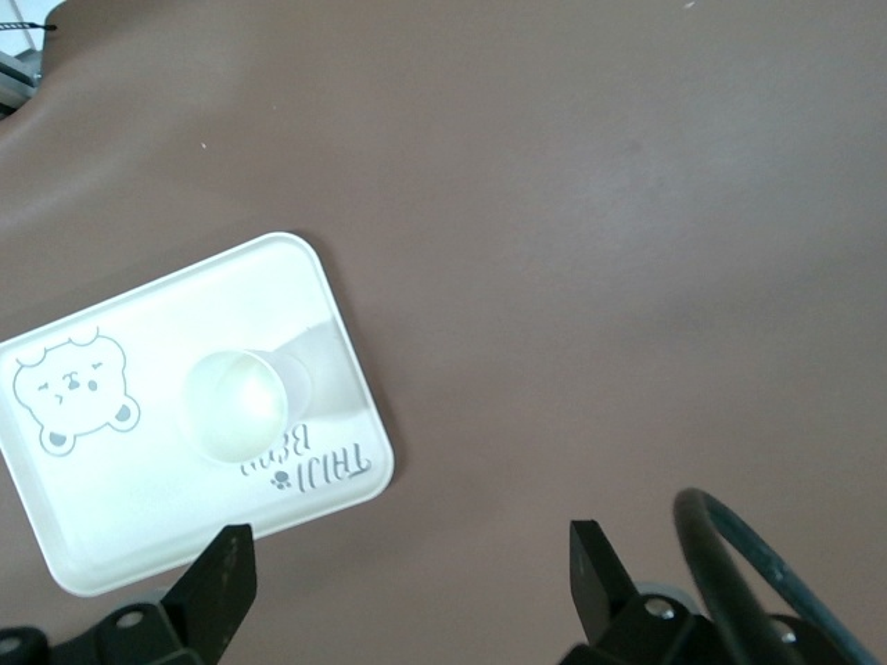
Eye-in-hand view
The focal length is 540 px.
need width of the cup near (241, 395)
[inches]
3 in.
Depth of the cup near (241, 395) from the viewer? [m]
0.42 m.
